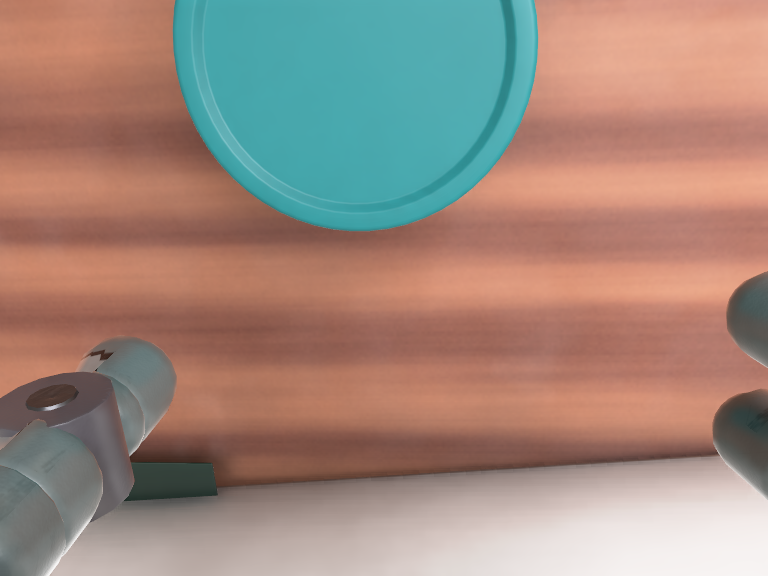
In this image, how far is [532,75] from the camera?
0.154 metres

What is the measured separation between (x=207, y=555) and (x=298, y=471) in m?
0.053

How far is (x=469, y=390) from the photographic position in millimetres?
275

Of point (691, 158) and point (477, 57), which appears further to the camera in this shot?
point (691, 158)

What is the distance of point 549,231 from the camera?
0.248 meters

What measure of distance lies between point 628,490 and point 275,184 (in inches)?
7.16

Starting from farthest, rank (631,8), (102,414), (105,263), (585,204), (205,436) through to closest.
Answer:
(205,436) > (105,263) > (585,204) > (631,8) > (102,414)

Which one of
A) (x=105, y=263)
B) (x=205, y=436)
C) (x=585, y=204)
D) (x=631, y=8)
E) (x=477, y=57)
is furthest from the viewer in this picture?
(x=205, y=436)

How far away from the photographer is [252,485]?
0.297 m

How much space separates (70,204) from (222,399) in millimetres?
98

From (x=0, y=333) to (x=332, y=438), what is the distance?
5.74 inches

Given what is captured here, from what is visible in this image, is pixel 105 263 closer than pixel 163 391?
No

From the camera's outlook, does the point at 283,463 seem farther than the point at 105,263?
Yes

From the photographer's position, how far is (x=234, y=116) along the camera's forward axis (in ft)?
0.541

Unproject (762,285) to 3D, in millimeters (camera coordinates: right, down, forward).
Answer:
(62, 0, 111)

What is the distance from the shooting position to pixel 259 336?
27.5cm

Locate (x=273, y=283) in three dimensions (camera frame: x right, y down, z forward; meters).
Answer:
(-0.043, -0.002, 0.265)

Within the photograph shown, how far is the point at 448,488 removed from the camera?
0.275 metres

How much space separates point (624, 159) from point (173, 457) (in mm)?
222

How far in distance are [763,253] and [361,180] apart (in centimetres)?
16.1

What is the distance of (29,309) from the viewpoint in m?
0.280

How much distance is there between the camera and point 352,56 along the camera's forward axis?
15.7 cm

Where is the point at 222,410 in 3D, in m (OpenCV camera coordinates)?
(-0.069, 0.052, 0.289)
